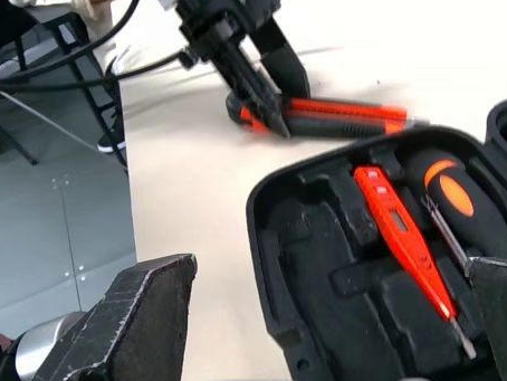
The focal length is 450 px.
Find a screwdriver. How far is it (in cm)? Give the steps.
Location: (399, 229)
Edge pixels: (404, 269), (430, 254)
Size in pixels = √((430 - 404)² + (269 - 254)²) = 30 px
Physical size ≈ 1.5 cm
Depth = focal length · physical size / size in pixels = 450 · 1.5 / 30 = 22.5 cm
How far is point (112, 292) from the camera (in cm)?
7.0
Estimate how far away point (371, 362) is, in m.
0.199
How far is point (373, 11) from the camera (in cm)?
42.9
